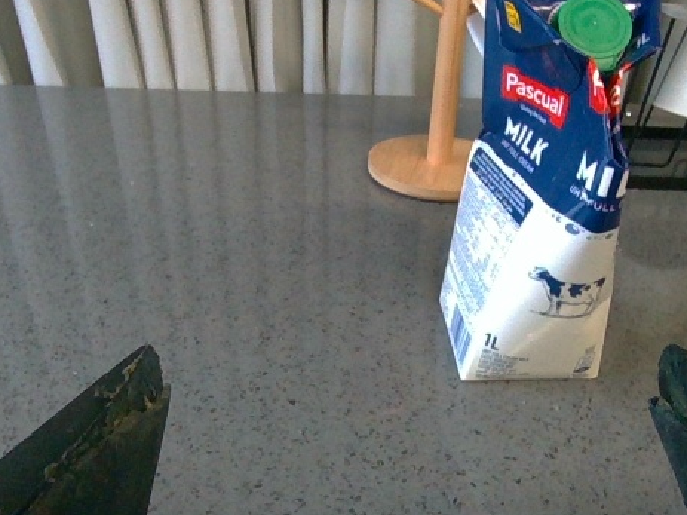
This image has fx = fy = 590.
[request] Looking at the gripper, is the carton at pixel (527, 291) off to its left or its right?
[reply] Right
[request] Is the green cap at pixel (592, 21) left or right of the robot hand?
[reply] Right
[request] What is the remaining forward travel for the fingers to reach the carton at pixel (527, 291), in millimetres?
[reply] 144 millimetres
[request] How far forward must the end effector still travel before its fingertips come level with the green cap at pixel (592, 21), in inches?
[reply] 6.7 inches
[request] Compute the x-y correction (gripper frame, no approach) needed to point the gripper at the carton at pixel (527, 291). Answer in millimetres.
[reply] 74 millimetres to the right, 91 millimetres down
